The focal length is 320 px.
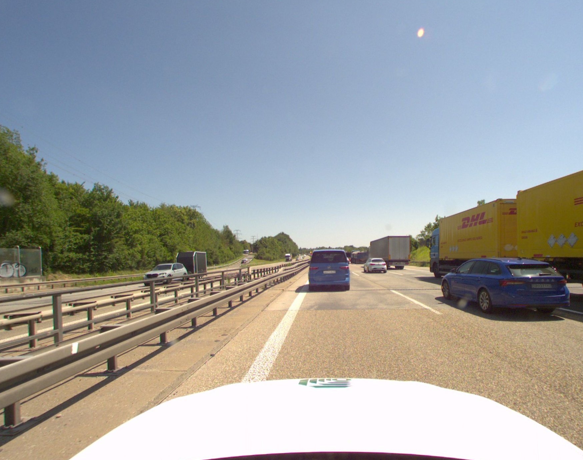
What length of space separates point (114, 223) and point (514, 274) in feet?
143

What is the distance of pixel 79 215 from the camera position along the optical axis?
4297 centimetres

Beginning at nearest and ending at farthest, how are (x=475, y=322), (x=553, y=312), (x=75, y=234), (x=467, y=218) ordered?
1. (x=475, y=322)
2. (x=553, y=312)
3. (x=467, y=218)
4. (x=75, y=234)

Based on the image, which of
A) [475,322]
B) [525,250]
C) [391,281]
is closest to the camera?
[475,322]

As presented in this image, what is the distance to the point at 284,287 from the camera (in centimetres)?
1511

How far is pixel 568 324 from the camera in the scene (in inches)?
246

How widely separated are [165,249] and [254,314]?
194 ft

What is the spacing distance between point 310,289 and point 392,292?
365 centimetres

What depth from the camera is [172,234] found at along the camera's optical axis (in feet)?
216

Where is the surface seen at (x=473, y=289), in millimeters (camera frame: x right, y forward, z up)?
(5208, 8606, -1669)

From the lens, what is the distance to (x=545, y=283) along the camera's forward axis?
21.9 feet

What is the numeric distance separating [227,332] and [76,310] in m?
3.47

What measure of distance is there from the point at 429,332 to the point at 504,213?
1048cm

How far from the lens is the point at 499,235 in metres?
13.5

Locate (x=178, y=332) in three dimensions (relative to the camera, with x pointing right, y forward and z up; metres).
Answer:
(-2.13, 6.27, -1.97)

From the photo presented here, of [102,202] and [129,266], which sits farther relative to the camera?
[129,266]

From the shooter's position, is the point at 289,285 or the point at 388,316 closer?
the point at 388,316

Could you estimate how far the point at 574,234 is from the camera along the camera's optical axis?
30.0 ft

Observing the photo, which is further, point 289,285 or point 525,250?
point 289,285

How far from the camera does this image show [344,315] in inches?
313

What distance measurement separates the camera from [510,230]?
13.4 metres

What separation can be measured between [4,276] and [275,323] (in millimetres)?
16412

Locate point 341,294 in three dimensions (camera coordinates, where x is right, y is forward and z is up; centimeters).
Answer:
(200, 1233, -251)
